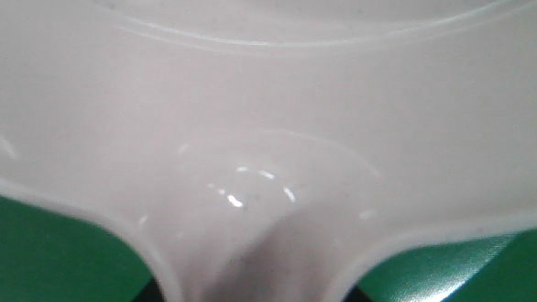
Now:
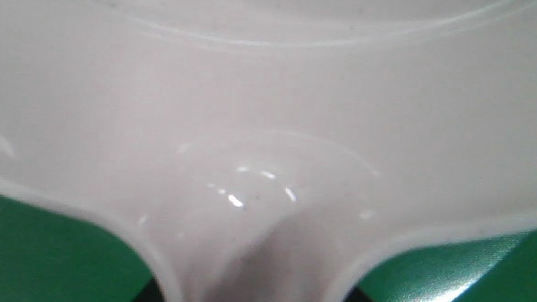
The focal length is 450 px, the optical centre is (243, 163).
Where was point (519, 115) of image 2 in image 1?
[521, 118]
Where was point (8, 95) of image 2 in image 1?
[10, 98]
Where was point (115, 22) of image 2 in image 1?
[118, 25]
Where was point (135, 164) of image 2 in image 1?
[137, 168]
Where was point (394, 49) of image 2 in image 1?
[397, 52]
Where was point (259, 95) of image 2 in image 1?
[262, 98]
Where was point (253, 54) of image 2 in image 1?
[256, 57]
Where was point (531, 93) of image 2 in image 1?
[533, 96]
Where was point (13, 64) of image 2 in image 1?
[14, 68]
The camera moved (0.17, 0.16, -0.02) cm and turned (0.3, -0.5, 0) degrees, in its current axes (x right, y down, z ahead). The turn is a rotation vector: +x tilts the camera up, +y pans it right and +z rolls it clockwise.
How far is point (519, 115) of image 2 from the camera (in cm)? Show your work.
In image 1: (521, 118)
Lens distortion: small
With the camera's turn undone = (521, 118) rotated by (-0.3, 0.5, 0) degrees = (526, 120)
Parallax in x = 526 - 519 = 7 px, too small to triangulate
Depth by eye ~ 11.3 cm
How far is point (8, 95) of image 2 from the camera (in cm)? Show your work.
In image 1: (10, 98)
Lens distortion: small
With the camera's turn undone = (10, 98) rotated by (-0.3, 0.5, 0) degrees = (15, 101)
Parallax in x = 15 - 8 = 7 px, too small to triangulate
Depth by eye ~ 11.2 cm
